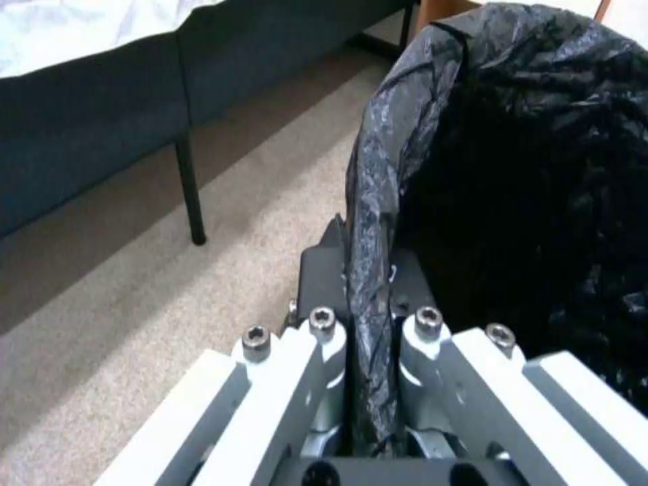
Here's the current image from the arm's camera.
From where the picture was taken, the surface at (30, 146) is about 347mm away.
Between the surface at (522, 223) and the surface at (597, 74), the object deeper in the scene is the surface at (522, 223).
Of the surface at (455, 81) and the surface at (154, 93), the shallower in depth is the surface at (455, 81).
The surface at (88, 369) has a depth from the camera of 487mm.
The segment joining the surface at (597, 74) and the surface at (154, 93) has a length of 474mm.
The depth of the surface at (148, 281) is 590mm.
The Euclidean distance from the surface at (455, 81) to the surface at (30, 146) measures 423mm.
